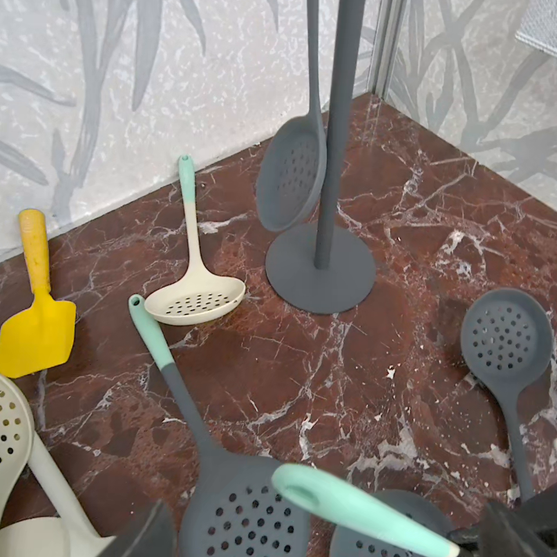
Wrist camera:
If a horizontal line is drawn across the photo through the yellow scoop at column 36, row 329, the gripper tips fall below it.
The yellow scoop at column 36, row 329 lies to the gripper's left.
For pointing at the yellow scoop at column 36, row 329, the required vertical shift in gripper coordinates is down.
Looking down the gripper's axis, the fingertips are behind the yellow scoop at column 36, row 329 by 27.5 cm.
